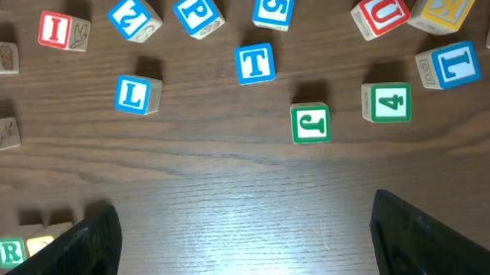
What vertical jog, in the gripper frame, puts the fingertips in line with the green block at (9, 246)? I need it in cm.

down 18.3 centimeters

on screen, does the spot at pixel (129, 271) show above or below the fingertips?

below

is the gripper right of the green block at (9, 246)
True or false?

true

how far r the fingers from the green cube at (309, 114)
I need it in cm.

about 17.7 centimeters

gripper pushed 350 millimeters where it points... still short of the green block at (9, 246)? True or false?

false

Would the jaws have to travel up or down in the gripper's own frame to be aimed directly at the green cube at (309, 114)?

down

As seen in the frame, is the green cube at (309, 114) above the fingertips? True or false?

true

